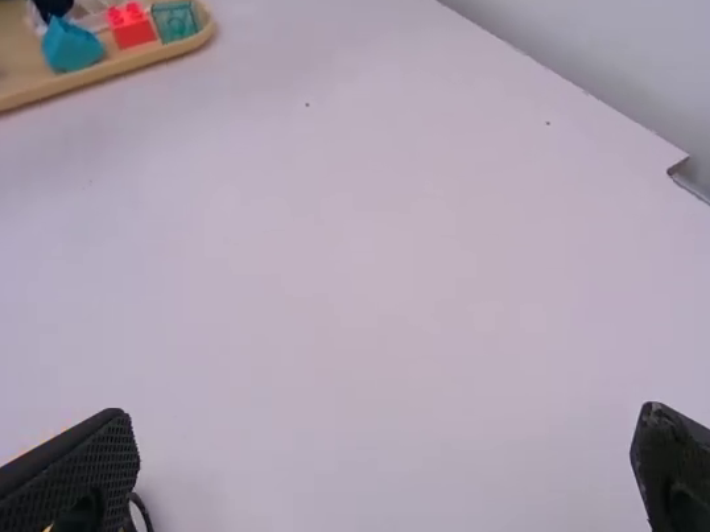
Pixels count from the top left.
Question: Is the toy @ (176,21) beyond where the jaws end up after a 0.6 m advance along their pointing direction?
a. Yes
b. No
Answer: b. No

Question: Relative to where the hand is now, is the toy @ (176,21) left or right?
a. right
b. left
Answer: b. left

